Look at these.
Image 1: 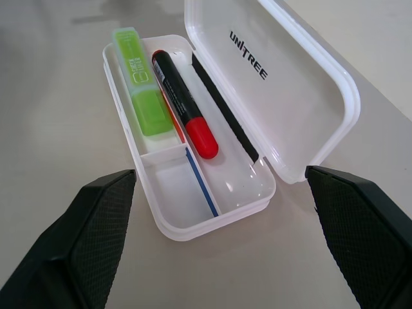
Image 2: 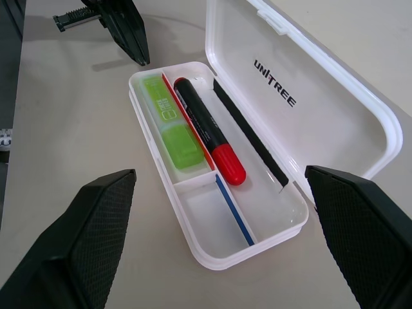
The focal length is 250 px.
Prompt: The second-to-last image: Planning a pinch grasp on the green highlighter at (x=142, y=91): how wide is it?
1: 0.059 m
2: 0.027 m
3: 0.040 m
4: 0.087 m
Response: 2

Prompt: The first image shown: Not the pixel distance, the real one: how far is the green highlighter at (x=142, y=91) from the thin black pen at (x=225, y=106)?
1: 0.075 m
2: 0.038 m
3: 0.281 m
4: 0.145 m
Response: 1

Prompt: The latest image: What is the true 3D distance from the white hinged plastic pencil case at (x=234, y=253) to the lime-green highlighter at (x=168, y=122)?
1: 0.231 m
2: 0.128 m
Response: 2

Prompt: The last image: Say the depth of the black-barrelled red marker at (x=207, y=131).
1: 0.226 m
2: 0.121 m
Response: 1

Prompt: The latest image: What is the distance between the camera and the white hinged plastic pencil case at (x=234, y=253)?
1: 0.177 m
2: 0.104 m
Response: 1

